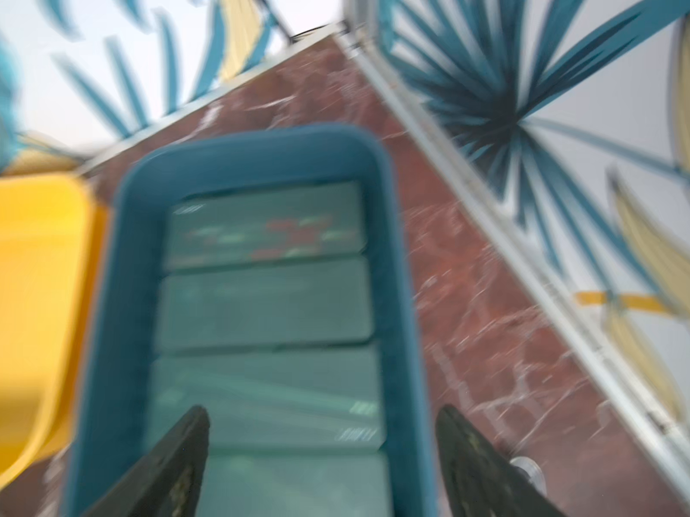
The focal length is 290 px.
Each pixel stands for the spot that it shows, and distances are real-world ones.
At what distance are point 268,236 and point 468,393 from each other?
0.739ft

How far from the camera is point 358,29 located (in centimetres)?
40.6

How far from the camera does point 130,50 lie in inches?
12.17

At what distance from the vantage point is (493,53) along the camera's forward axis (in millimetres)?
271

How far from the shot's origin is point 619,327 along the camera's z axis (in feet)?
0.98

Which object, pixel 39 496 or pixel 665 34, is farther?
pixel 39 496

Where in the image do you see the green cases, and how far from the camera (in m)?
(268, 309), 0.267 m

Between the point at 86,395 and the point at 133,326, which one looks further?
the point at 133,326

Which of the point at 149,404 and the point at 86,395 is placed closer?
the point at 86,395

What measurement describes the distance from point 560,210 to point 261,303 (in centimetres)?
29.3

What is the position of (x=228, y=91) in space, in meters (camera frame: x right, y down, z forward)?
(-0.155, -0.206, 0.369)

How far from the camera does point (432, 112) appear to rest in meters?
0.39

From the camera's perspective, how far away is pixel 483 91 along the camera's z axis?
0.989ft

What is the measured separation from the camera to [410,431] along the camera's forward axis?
19.9 cm

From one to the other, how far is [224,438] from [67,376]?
13.7cm

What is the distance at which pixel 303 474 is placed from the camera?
0.741 ft

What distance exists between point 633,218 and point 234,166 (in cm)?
34.0

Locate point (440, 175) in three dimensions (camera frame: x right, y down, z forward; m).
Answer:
(0.100, -0.084, 0.321)
